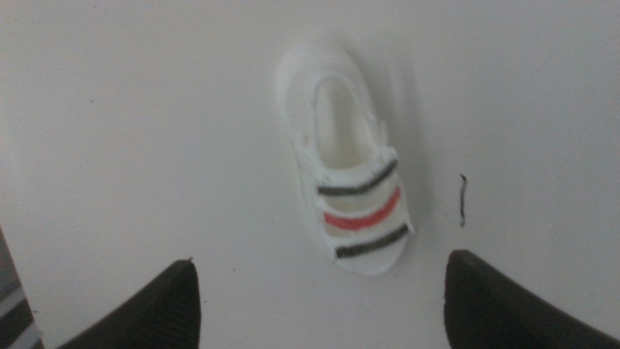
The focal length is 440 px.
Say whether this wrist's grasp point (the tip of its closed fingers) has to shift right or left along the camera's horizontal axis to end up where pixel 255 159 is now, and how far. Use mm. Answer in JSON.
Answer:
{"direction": "left", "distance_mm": 37}

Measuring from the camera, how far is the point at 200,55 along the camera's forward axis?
0.229 meters

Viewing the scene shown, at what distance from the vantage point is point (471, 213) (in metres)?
0.276

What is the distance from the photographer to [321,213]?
0.240 meters

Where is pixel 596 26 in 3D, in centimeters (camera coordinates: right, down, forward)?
(16.4, -8.7, 25.6)

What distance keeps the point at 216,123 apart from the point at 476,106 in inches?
5.89

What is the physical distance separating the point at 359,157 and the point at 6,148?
0.613ft

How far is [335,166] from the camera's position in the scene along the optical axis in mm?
249

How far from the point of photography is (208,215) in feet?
0.829

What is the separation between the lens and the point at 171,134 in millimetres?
238

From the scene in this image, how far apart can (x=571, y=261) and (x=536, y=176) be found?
0.070 meters

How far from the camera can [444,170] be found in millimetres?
266

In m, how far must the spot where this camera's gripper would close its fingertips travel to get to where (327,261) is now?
0.154

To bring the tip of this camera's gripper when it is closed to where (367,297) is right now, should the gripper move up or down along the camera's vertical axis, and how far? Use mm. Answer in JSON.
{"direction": "down", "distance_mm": 49}

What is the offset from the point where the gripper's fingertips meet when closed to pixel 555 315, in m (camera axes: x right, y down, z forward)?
(0.041, -0.003, -0.036)

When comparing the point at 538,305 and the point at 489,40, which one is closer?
the point at 538,305

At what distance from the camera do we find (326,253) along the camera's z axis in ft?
0.862

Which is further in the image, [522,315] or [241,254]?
[241,254]

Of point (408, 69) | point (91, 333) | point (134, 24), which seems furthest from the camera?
point (408, 69)

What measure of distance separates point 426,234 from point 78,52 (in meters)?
0.220

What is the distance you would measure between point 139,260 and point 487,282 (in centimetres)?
21.2

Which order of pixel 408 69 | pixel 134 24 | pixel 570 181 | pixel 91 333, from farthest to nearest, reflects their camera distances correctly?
pixel 570 181 > pixel 408 69 > pixel 134 24 > pixel 91 333

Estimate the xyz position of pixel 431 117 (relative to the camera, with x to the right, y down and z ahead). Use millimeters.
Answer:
(68, -34, 255)

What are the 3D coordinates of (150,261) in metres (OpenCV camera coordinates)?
(-0.095, 0.049, 0.255)

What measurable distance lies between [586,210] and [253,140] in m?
0.221

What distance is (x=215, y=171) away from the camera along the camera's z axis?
0.246m

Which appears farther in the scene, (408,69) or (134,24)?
(408,69)
